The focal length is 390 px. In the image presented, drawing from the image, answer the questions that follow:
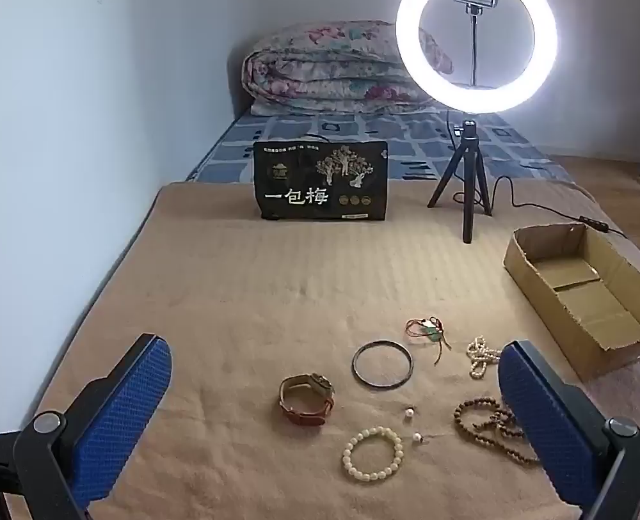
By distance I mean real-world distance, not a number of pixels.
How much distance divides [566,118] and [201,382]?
216.8 centimetres

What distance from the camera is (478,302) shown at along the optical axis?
522mm

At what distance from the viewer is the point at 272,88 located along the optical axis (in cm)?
126.9

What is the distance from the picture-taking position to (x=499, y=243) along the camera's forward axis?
2.109 ft

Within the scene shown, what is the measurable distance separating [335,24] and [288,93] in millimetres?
312

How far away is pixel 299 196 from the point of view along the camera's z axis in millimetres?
697

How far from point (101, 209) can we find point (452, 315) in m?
0.56

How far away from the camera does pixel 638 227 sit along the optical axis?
4.094ft

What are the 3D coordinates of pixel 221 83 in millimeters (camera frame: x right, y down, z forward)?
(-324, -567, 1162)

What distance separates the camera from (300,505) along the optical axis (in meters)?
0.31

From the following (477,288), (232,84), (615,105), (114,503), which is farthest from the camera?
(615,105)

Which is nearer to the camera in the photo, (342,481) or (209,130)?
(342,481)

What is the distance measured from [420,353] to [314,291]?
17.7 centimetres

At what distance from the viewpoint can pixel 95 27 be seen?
1.549 feet

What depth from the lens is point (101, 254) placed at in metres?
0.58

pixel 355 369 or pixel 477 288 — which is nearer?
pixel 355 369

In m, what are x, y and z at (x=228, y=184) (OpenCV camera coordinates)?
(-0.200, -0.162, 0.830)

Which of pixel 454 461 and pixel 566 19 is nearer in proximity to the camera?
pixel 454 461

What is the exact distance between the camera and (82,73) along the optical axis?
0.47 m

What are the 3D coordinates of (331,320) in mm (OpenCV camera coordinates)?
(14, 79, 513)

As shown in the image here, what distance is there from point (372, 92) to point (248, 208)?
799 millimetres

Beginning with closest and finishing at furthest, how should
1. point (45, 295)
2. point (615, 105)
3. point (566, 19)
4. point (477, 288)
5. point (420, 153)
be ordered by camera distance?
1. point (45, 295)
2. point (477, 288)
3. point (420, 153)
4. point (566, 19)
5. point (615, 105)

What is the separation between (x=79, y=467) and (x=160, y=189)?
820mm
